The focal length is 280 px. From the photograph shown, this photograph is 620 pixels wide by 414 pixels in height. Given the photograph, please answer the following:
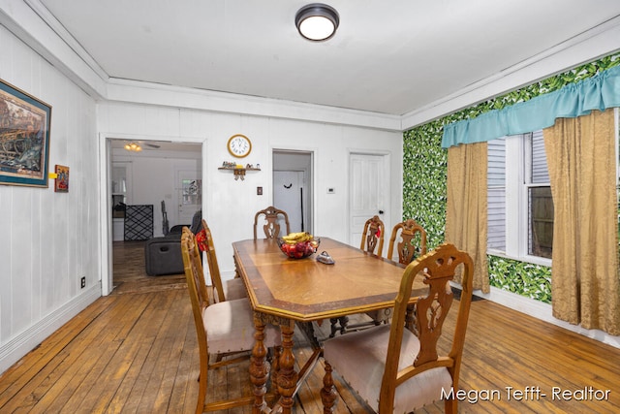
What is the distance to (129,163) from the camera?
763 cm

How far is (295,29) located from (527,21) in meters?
1.78

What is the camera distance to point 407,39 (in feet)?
7.89

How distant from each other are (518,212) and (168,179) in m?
7.98

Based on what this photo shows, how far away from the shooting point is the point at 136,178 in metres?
7.70

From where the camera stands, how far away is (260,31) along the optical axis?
2.30 meters

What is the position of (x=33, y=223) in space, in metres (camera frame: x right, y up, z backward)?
(-2.14, -0.13, -2.18)

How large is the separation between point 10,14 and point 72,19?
17.6 inches

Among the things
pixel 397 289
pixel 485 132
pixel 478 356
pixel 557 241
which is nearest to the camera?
pixel 397 289

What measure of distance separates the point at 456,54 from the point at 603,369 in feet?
8.88

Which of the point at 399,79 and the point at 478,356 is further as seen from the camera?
the point at 399,79

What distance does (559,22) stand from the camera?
2.15 meters

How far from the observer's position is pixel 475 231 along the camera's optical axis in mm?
3279

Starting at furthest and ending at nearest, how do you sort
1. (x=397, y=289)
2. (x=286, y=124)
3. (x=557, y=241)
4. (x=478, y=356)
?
(x=286, y=124), (x=557, y=241), (x=478, y=356), (x=397, y=289)

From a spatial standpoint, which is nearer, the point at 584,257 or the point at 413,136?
the point at 584,257

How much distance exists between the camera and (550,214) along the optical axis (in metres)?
2.80

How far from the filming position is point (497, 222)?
328cm

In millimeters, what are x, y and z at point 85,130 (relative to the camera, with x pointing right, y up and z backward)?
(-2427, 828, -3045)

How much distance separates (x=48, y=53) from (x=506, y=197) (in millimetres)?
4476

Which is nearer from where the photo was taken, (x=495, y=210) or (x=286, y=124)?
(x=495, y=210)

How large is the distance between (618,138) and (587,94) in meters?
0.41

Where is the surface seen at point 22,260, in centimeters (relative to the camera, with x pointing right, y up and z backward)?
(-211, -39, -207)

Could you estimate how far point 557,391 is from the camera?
67.0 inches
